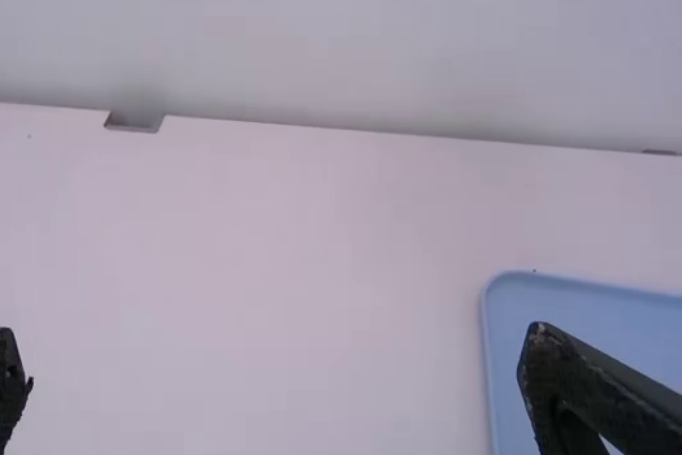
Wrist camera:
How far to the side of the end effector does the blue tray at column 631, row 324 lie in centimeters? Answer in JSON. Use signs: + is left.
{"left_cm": -28.7}

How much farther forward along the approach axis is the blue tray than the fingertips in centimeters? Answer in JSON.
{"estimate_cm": 23.7}

